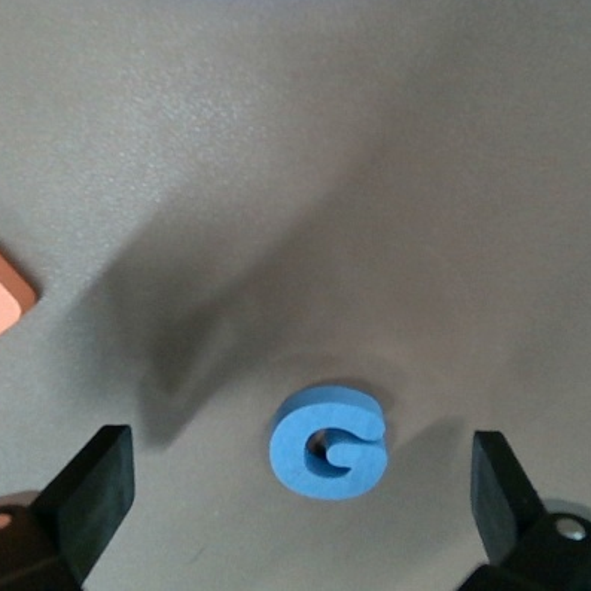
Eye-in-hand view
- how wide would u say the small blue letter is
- Roughly 3.1 centimetres.
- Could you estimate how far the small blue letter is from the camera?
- Roughly 15.9 centimetres.
